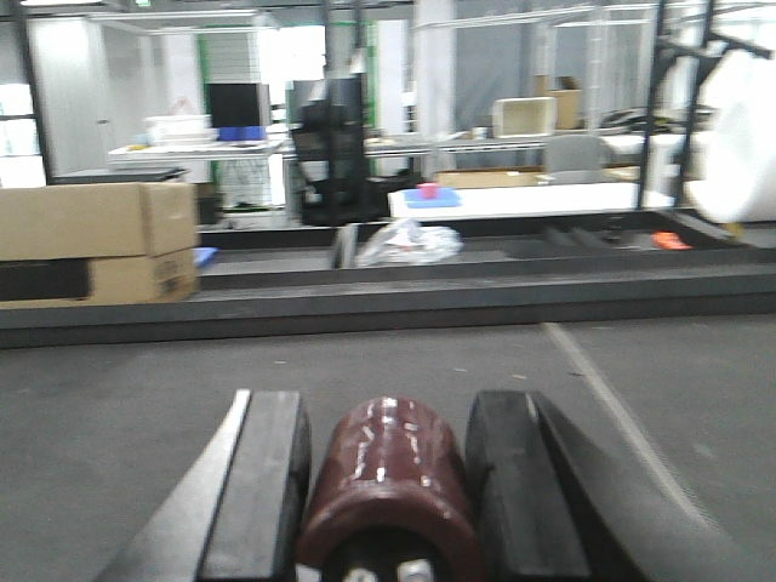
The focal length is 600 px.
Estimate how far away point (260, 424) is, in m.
0.097
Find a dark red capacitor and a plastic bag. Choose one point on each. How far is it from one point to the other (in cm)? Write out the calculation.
Dark red capacitor: pixel (392, 472), depth ≈ 9.2 cm
Plastic bag: pixel (403, 241), depth ≈ 172.3 cm
Gap in the image plane ≈ 12.7 cm
Depth gap = 172.3 - 9.2 = 163.1 cm
Straight-line distance = √(gap in the image plane² + depth gap²) = √(12.7² + 163.1²) = 163.6 cm
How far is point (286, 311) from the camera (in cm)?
102.8
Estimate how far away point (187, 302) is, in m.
1.028
